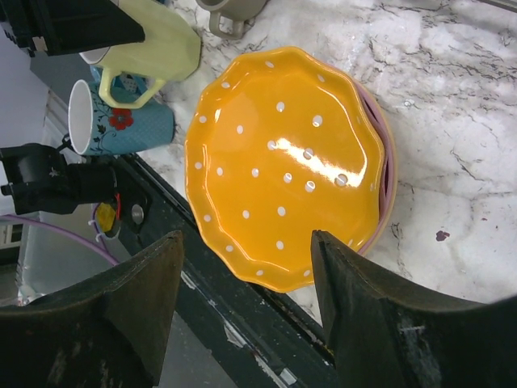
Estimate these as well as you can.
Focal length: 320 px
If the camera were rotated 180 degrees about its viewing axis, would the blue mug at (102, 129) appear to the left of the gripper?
No
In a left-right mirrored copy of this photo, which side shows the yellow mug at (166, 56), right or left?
Right
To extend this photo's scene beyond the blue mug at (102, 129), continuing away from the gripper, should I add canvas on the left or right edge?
Left
